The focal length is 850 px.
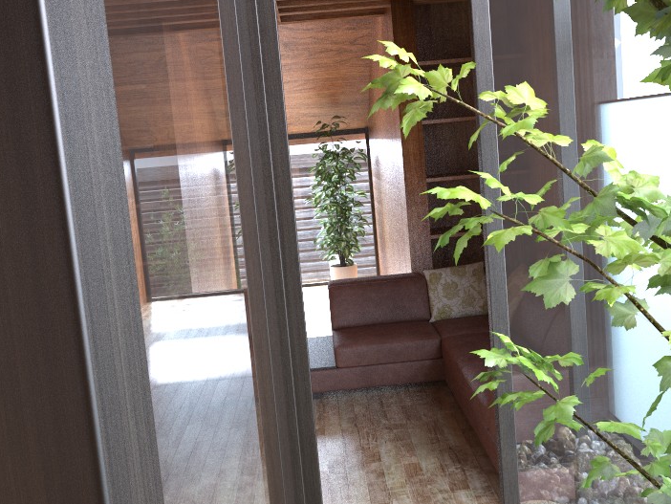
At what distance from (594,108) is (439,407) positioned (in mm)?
2602

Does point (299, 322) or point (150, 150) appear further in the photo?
point (299, 322)

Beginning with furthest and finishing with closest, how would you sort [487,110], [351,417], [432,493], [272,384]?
[351,417] → [432,493] → [487,110] → [272,384]

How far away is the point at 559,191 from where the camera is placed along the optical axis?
2262 millimetres

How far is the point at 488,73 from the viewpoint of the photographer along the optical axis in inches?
86.5

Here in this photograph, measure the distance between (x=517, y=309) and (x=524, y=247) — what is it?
0.56ft

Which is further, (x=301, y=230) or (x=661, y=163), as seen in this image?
(x=301, y=230)

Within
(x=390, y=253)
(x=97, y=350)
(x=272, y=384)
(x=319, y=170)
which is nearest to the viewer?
(x=97, y=350)

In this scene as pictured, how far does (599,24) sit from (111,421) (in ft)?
7.32

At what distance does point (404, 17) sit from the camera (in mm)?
5430

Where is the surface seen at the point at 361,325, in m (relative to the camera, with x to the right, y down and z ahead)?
(0.16, 0.46, 5.25)

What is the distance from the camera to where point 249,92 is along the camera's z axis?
196cm

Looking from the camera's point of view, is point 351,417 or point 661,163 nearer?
point 661,163

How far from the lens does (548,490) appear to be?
7.77 feet

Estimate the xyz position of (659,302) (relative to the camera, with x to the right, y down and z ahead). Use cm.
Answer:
(89, 14, 231)

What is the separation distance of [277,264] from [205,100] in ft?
3.76

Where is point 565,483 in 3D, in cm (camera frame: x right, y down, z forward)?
(65, 65, 237)

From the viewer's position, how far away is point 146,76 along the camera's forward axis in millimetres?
682

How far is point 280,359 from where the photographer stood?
2.21 metres

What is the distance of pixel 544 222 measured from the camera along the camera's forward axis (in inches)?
50.8

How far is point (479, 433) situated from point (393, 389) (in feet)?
3.67

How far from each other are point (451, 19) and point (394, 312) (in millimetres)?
2120

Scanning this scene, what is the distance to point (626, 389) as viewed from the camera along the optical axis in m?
2.34
